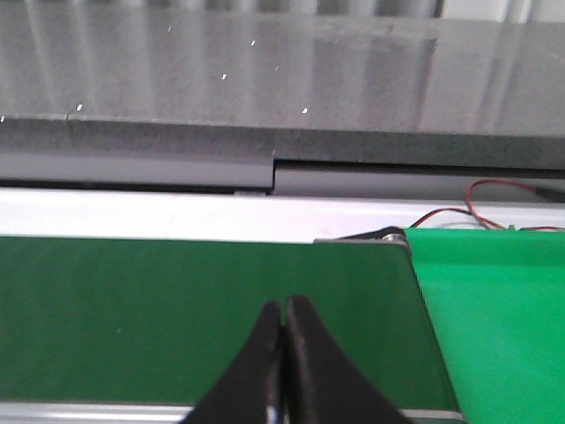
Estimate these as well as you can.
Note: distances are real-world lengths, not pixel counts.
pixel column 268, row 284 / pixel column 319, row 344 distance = 260 mm.
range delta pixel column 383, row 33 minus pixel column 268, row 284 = 549 mm.
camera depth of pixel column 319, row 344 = 89 mm.
